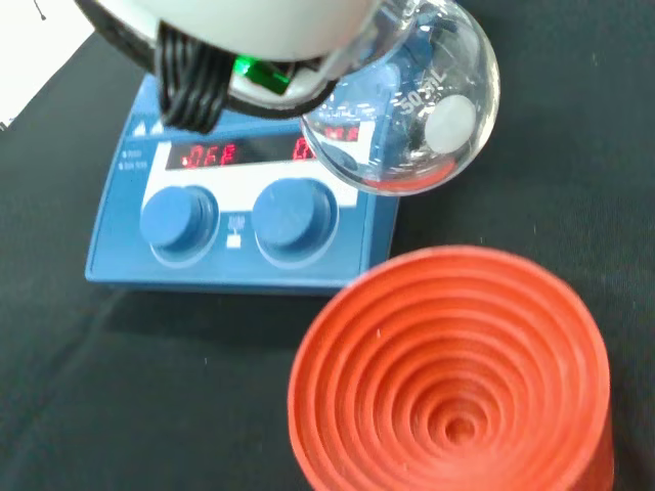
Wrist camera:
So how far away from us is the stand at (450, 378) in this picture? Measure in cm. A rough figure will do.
About 20 cm from the camera.
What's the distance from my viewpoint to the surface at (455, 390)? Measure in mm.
Roughly 205 mm from the viewpoint.
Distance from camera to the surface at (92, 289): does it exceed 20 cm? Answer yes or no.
yes
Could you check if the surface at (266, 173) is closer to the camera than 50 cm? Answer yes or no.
yes
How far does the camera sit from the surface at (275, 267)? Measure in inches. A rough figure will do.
Somewhere near 11 in.
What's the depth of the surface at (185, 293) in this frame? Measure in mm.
About 323 mm from the camera.
